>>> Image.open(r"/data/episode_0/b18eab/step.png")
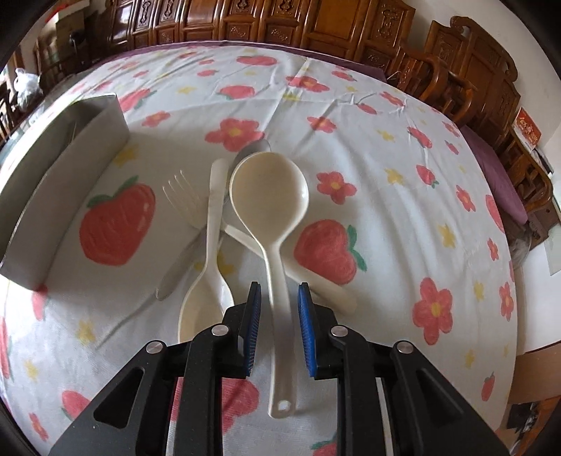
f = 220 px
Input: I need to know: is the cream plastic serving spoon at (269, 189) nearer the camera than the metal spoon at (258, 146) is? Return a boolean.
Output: true
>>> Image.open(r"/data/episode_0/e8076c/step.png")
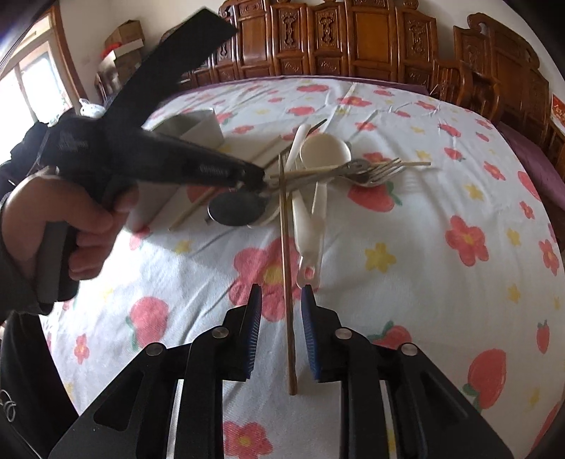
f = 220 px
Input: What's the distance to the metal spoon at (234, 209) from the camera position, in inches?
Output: roughly 7.6 inches
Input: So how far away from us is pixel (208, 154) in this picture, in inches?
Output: roughly 3.9 inches
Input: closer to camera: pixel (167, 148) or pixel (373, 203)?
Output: pixel (167, 148)
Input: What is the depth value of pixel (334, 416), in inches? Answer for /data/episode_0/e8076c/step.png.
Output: roughly 3.8 inches
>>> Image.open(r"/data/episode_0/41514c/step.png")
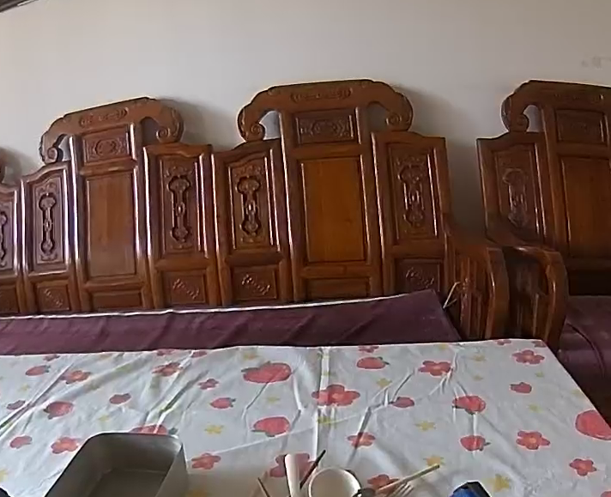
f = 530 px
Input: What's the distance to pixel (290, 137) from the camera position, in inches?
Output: roughly 62.5 inches
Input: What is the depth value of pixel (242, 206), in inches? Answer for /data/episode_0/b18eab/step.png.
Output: roughly 5.5 inches
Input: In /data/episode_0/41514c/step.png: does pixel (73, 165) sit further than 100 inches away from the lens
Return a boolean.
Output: false
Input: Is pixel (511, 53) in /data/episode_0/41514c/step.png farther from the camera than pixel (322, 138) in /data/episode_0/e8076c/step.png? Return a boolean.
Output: true
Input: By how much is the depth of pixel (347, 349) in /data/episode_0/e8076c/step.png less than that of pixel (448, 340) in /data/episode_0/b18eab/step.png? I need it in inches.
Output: 2.2 inches
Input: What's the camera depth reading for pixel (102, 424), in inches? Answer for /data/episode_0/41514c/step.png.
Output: roughly 27.1 inches
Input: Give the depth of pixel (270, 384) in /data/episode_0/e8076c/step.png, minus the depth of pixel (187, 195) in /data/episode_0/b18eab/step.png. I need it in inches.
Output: -1.6 inches
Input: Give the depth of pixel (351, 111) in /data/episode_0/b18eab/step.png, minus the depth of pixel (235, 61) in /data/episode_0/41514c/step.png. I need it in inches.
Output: -53.5 inches
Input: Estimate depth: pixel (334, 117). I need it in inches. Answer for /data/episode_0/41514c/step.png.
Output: roughly 61.8 inches
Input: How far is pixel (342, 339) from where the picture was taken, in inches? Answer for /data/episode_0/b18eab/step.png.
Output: roughly 2.8 inches
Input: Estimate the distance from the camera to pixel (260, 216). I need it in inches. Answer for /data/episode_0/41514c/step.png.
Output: roughly 62.6 inches
